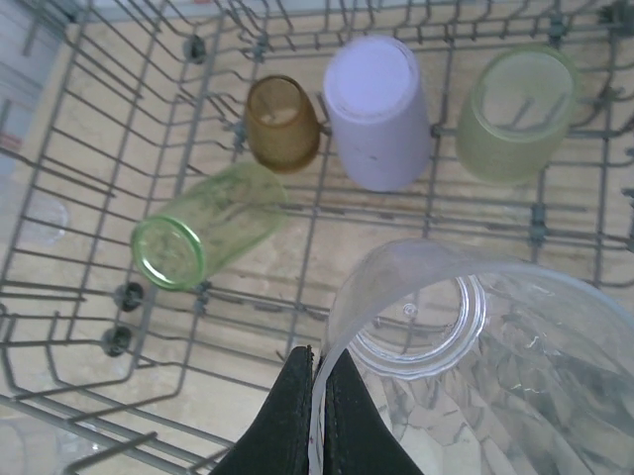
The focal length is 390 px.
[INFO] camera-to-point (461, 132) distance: 28.8 centimeters
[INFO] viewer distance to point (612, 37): 34.5 centimeters
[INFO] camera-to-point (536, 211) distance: 32.8 centimeters
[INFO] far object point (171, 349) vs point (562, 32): point (171, 349)
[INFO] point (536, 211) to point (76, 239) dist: 55.8 centimeters
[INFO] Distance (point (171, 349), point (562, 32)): 50.5 centimeters
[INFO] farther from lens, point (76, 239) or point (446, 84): point (76, 239)
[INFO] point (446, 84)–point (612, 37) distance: 14.3 centimeters
